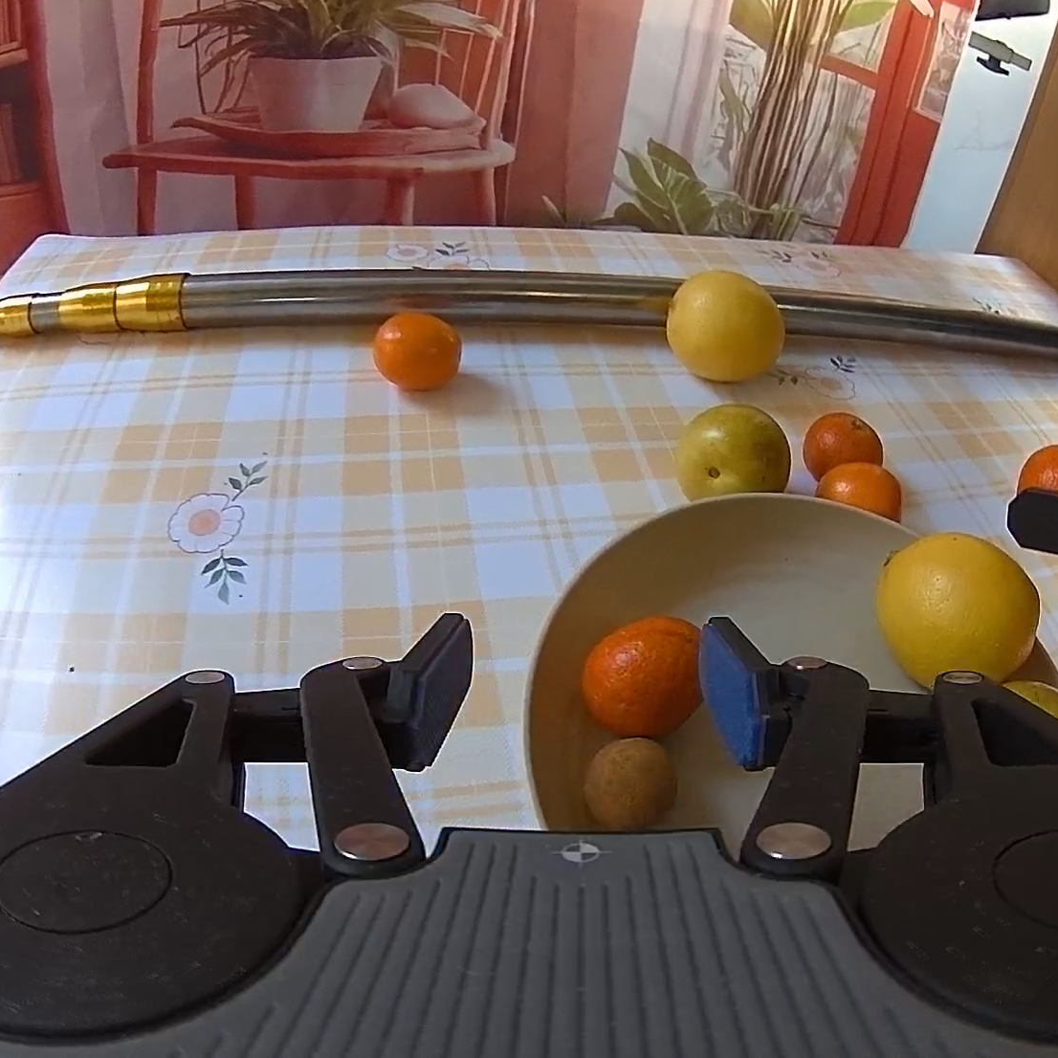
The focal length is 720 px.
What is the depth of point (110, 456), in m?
0.263
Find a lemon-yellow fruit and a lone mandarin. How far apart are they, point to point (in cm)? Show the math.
Lemon-yellow fruit: at (725, 327), depth ~ 33.4 cm
Lone mandarin: at (416, 351), depth ~ 30.8 cm
Gap across the image ~ 14.2 cm
Depth gap = 33.4 - 30.8 = 2.6 cm
Distance = sqrt(gap across the image**2 + depth gap**2) = sqrt(14.2**2 + 2.6**2) = 14.4 cm
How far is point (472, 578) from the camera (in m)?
0.252
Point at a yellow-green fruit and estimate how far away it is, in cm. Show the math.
Location: (732, 451)
Edges: (673, 455), (789, 444)
Apparent span = sqrt((789 - 673)**2 + (455 - 444)**2) = 117 px
True span ~ 4.6 cm
Distance = focal length * true span / apparent span = 720 * 4.6 / 117 = 28.3 cm
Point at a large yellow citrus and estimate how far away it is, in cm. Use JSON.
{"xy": [959, 605], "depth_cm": 20.7}
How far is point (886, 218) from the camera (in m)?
0.796
